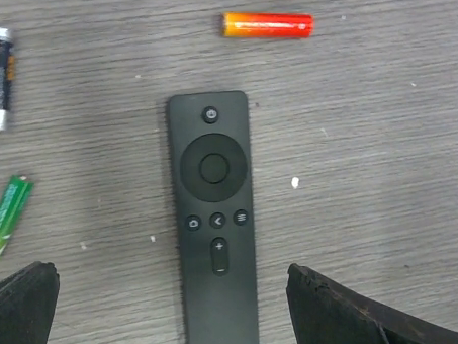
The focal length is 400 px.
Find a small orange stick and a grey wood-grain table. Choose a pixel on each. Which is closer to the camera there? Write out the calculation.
Small orange stick: at (268, 24), depth ≈ 18.0 cm
Grey wood-grain table: at (382, 135), depth ≈ 21.1 cm
Compare the depths: 18.0 < 21.1
Closer: small orange stick
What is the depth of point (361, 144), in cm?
21.0
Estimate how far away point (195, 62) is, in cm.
18.7
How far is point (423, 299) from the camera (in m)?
0.239
